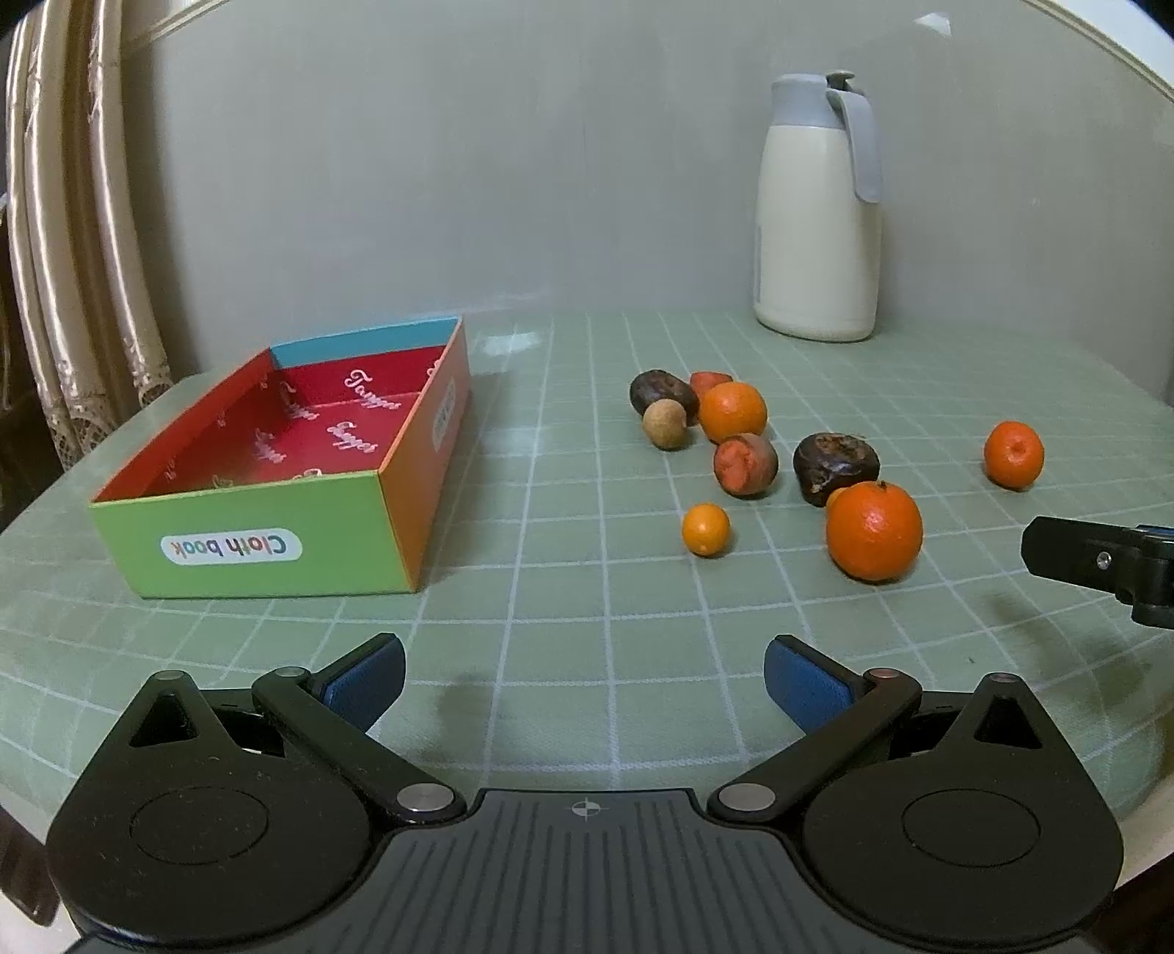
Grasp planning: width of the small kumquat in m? 0.021 meters
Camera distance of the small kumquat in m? 0.221 meters
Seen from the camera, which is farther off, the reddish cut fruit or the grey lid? the grey lid
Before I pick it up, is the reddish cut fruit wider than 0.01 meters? yes
